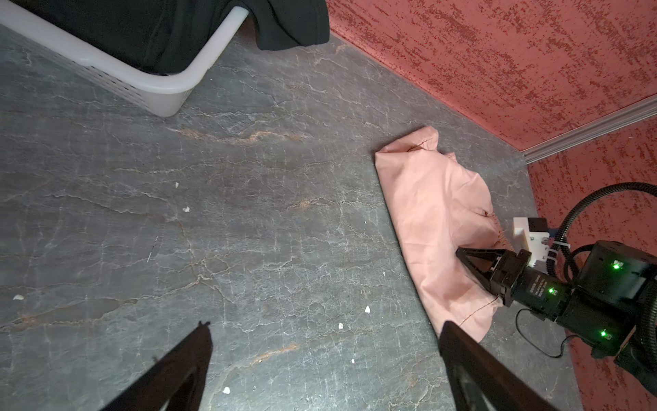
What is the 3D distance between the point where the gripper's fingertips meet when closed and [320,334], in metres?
0.226

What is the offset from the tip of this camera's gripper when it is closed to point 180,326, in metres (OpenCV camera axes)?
(-0.146, 0.064, 0.139)

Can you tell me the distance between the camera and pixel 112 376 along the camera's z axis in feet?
0.662

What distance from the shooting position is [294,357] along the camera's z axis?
10.75 inches

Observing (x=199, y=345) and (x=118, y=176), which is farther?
(x=118, y=176)

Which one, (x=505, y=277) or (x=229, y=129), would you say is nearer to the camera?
(x=229, y=129)

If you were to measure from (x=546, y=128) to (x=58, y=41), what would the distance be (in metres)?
0.993

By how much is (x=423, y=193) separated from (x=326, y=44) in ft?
1.068

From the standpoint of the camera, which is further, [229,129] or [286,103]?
[286,103]

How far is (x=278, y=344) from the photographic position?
26.9cm

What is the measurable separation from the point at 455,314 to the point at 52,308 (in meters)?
0.483

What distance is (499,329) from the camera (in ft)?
1.501

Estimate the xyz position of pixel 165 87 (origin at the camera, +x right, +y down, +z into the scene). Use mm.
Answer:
(-128, -87, 183)

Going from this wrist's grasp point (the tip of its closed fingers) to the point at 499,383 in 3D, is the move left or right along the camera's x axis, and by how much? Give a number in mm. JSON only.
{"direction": "right", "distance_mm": 49}

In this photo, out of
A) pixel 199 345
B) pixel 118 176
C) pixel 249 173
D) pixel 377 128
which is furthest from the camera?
pixel 377 128

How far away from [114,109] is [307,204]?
244 millimetres

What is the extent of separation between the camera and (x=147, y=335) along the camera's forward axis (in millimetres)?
220

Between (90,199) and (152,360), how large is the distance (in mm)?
158

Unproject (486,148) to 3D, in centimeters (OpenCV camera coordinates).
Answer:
(44.3, -14.5, 63.9)

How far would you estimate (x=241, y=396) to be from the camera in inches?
9.46

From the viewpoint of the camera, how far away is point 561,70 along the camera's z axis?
52.0 cm

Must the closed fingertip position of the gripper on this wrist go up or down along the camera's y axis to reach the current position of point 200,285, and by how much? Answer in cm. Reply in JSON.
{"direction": "down", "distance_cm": 3.1}

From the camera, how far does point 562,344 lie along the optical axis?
0.533 m

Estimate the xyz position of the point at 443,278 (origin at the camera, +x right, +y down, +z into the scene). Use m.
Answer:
(0.205, 0.120, 0.402)

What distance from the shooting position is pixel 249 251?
283mm

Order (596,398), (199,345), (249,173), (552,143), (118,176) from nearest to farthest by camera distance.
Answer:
(199,345)
(118,176)
(249,173)
(596,398)
(552,143)

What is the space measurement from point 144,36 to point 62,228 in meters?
0.196
